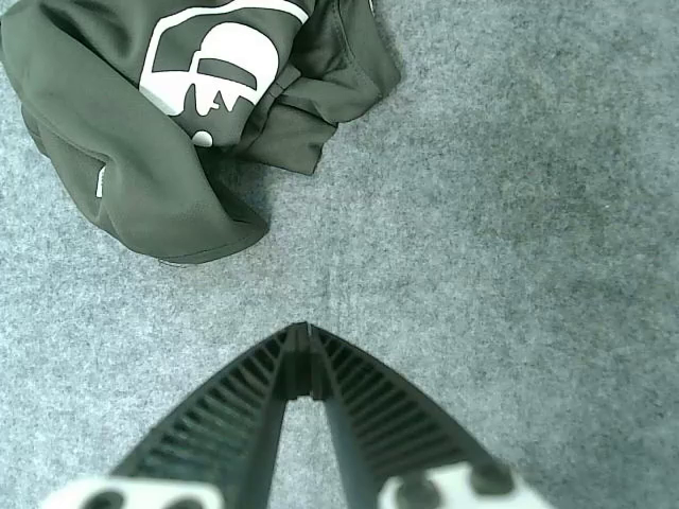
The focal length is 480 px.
Q: For this image, determine the depth of the shirt at pixel <139, 139>.
A: 22 centimeters
B: 34 centimeters
C: 52 centimeters
A: A
Q: Guess how far the surface at <69, 270> is from the lens.
A: 14 centimeters
B: 29 centimeters
A: B
Q: How far off is the surface at <604, 452> from whoever took this picture?
A: 52 centimeters
B: 25 centimeters
A: B
Q: I need to know which of the surface at <141, 493> and the surface at <631, 471> is farther from the camera.
A: the surface at <631, 471>
B: the surface at <141, 493>
A: A
